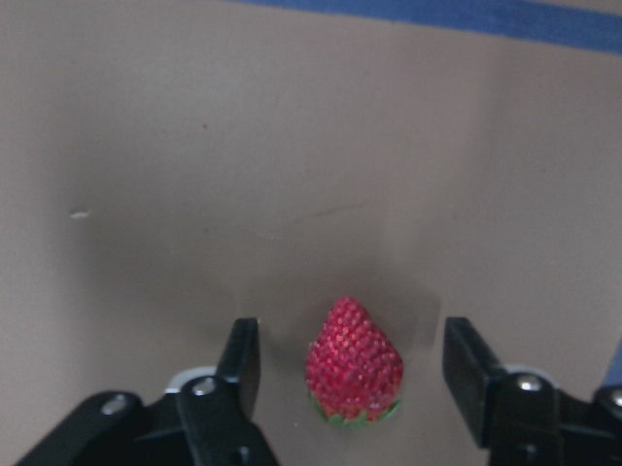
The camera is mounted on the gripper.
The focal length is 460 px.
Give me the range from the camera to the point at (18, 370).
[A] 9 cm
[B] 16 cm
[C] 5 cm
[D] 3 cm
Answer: [B] 16 cm
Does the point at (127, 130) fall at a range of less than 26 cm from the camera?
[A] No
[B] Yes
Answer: [B] Yes
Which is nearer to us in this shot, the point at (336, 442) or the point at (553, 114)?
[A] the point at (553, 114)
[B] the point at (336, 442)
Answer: [A] the point at (553, 114)
